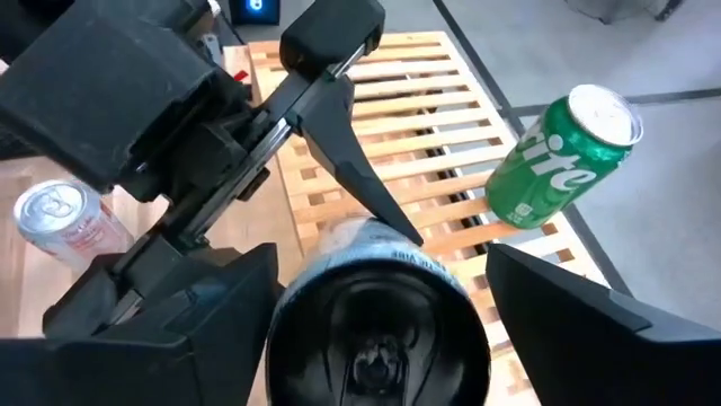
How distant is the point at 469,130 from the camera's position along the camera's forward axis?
396 mm

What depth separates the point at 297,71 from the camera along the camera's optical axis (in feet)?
0.542

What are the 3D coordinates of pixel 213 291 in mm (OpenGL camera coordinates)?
(-29, -19, -74)

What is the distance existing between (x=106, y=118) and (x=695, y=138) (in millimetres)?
2940

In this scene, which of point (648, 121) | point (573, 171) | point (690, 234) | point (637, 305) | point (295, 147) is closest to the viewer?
point (637, 305)

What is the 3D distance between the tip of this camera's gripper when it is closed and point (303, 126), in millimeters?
72

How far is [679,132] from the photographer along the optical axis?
2164 mm

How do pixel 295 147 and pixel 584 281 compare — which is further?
pixel 295 147

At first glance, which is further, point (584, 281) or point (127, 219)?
point (127, 219)

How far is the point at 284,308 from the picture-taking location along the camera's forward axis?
0.287 feet

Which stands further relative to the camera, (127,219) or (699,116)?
(699,116)

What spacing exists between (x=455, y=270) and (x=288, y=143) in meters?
0.188

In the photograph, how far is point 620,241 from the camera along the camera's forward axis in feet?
5.448

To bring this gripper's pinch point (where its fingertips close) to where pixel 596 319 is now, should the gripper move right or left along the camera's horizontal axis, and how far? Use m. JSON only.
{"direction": "right", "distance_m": 0.032}

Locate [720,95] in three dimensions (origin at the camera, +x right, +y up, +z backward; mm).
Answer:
(2428, 700, -2439)

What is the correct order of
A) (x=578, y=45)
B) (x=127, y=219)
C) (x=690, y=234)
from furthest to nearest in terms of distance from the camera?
(x=578, y=45) > (x=690, y=234) > (x=127, y=219)

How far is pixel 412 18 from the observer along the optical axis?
2.313 m

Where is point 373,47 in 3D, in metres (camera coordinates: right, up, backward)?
(0.007, 0.073, -0.176)

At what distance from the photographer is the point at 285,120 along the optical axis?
6.49 inches

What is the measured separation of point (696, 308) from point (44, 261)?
84.67 inches

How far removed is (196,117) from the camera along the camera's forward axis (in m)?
0.142

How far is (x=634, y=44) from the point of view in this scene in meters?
2.613

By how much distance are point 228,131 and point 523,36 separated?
274.1 cm

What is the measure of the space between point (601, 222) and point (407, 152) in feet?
5.658

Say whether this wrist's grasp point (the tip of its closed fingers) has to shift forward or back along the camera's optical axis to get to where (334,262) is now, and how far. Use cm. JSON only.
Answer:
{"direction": "back", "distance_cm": 2.3}

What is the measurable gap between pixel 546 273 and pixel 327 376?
0.192 feet

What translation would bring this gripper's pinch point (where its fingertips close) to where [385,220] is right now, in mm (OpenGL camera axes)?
(1, 10, -51)
